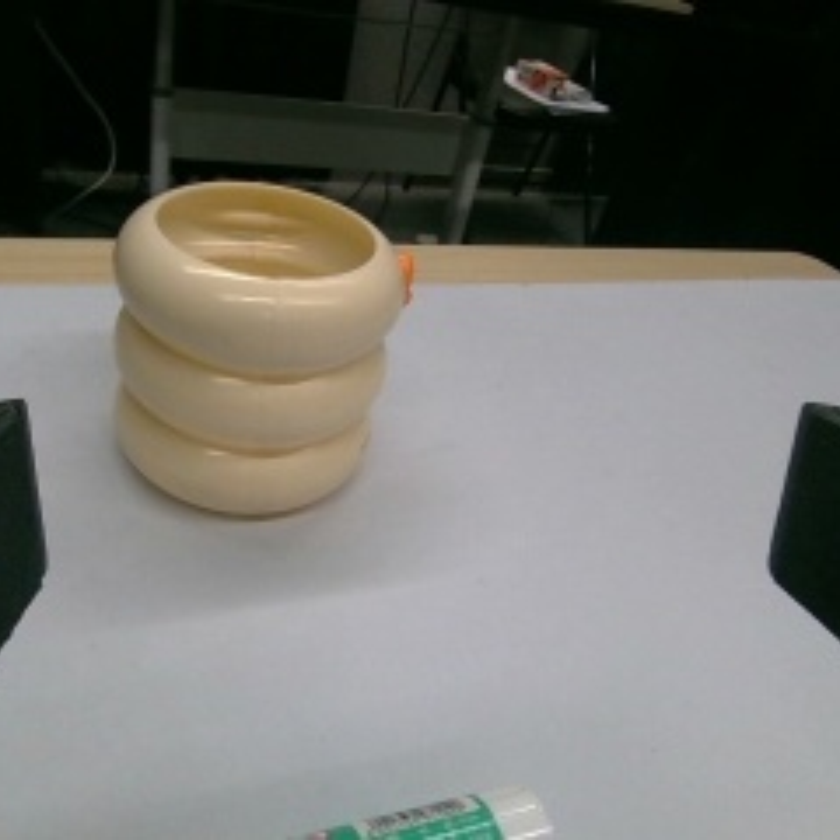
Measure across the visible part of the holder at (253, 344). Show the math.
Actual span ≈ 13.0 cm
Edges: (194, 507), (286, 191)
Span in pixels = √((286 − 194)² + (507 − 191)²) = 329 px
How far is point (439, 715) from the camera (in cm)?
23.7
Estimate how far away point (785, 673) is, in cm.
27.5
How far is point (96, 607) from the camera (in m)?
0.25
